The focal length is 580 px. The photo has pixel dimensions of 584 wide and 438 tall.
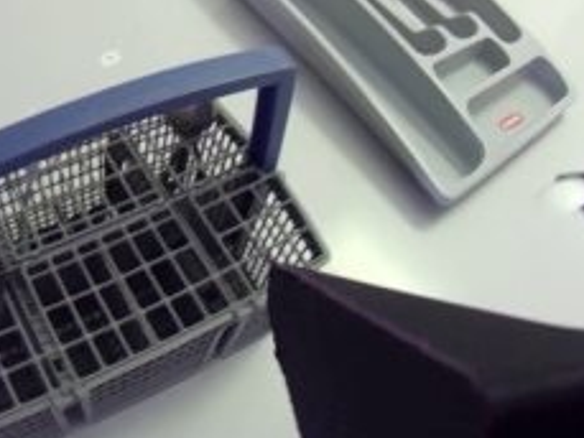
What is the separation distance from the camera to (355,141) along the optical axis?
0.535 m

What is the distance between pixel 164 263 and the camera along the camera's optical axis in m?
0.297

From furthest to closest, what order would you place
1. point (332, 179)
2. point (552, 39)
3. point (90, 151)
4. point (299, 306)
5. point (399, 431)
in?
point (552, 39), point (332, 179), point (90, 151), point (299, 306), point (399, 431)

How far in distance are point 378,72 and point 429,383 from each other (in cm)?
55.7

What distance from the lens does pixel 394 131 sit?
498mm

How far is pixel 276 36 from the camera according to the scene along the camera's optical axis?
1.909 ft

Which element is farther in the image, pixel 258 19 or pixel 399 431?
pixel 258 19

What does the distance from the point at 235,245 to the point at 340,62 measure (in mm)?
253

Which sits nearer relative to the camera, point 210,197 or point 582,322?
point 210,197

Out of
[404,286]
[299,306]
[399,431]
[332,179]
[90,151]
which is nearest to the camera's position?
[399,431]

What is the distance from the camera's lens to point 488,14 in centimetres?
65.9

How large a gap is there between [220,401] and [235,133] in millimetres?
182

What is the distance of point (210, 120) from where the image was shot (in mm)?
333

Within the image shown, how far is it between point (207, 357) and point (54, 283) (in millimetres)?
118

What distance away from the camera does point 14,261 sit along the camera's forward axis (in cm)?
27.1

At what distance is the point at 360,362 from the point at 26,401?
23.1 centimetres

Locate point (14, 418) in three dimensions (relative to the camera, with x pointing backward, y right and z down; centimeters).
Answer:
(-23.4, -12.1, 9.7)

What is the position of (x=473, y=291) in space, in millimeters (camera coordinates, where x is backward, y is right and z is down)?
(-482, 157, 65)

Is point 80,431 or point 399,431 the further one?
point 80,431

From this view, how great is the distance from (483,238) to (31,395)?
1.319ft

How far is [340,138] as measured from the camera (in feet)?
1.743

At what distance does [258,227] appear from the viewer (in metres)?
0.323

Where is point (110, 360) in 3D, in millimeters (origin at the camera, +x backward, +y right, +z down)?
(-280, -89, 75)
